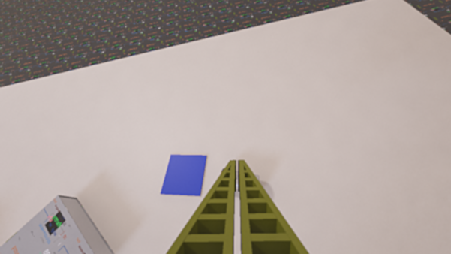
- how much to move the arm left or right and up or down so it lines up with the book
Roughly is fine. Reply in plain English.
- Approximately 10 in to the left and 6 in down.
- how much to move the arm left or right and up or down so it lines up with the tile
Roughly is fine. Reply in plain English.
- Approximately 4 in to the left and 3 in down.
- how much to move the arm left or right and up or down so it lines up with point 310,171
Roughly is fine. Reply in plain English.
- Approximately 5 in to the right and 3 in down.
